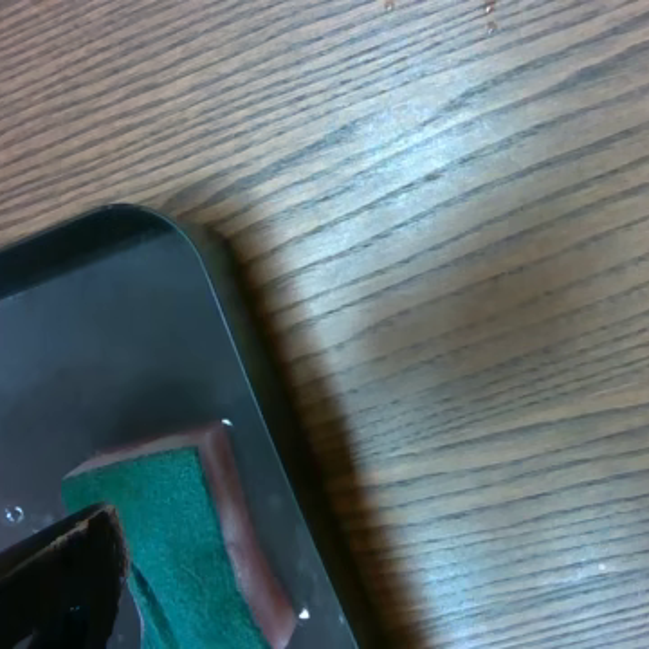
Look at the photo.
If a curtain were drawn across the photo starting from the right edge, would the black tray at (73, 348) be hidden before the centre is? no
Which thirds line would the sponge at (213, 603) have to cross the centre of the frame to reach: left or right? right
